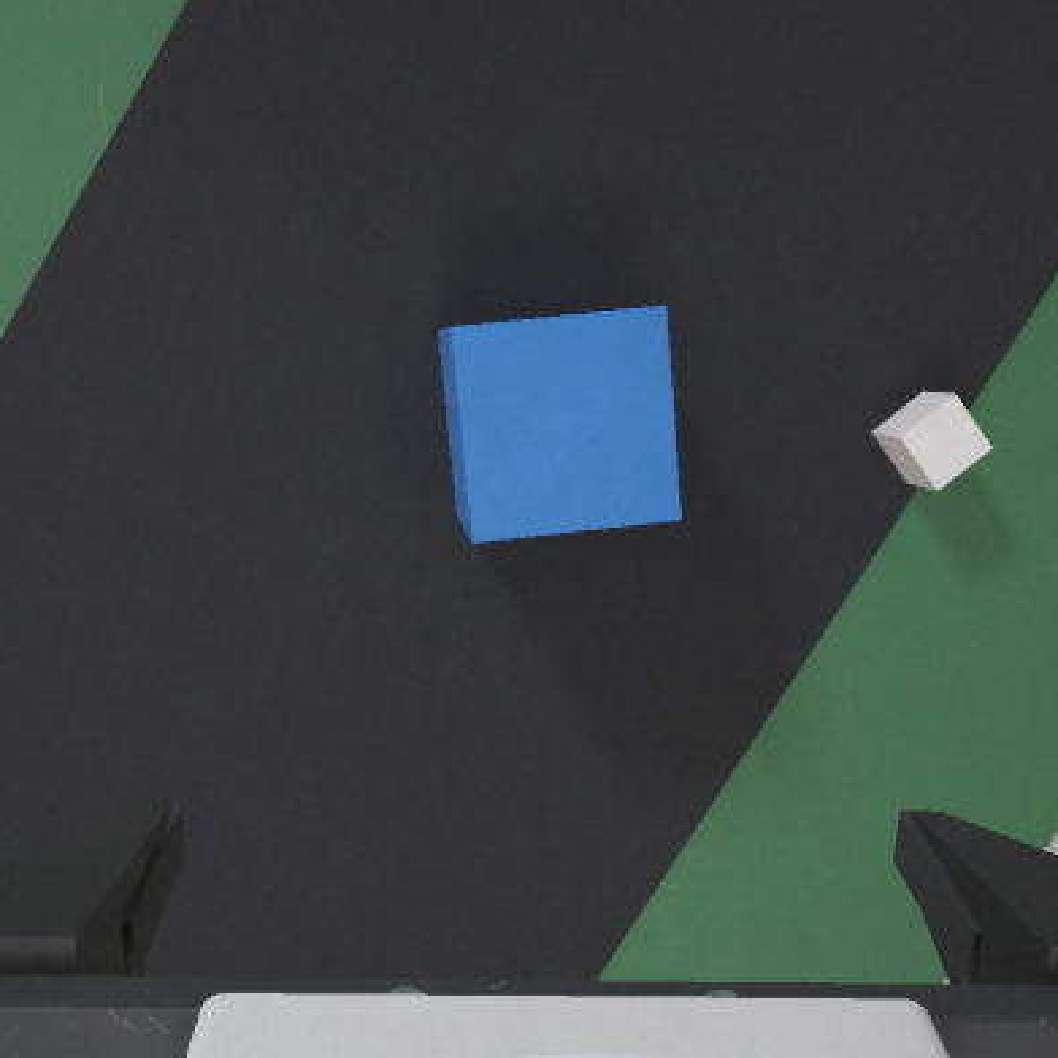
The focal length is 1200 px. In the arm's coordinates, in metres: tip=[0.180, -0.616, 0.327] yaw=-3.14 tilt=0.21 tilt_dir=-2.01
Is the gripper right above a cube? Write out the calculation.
Cube: pixel (561, 423)
Spot straight below the gripper: (441, 557)
Gap right in the image ≈ 0.030 m
Gap up in the image ≈ 0.049 m
Image right, in the arm's axes = (cos(yaw), sin(yaw)) = (cos(-3.14), sin(-3.14)) = (-1.000, -0.002)
Image up, in the arm's axes = (-sin(yaw), cos(yaw)) = (0.002, -1.000)
Move = gap right * image right + gap up * image up = 0.030 * (-1.000, -0.002) + 0.049 * (0.002, -1.000) = (-0.030, -0.049) m
Target = tip + move = (0.180, -0.616) + (-0.030, -0.049) = (0.150, -0.665) m
Distance to move = sqrt((-0.030)^2 + (-0.049)^2) = 0.057 m
Lined up (within 0.02 m)? 0.057 >= 0.02, so no
